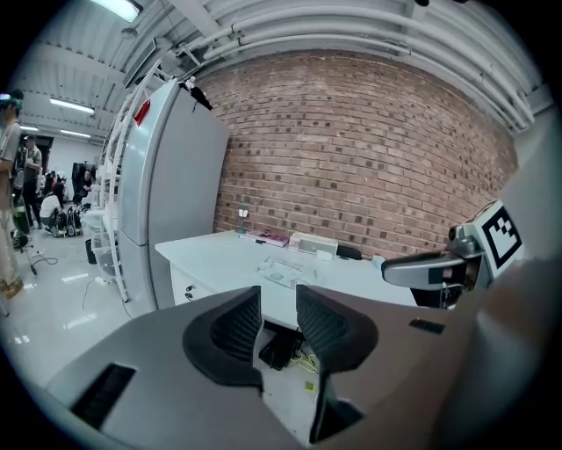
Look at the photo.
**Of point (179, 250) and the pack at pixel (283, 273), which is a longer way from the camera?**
Point (179, 250)

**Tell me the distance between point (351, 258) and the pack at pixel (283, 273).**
52.8 cm

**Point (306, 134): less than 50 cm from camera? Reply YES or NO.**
NO

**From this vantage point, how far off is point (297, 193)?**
83.3 cm

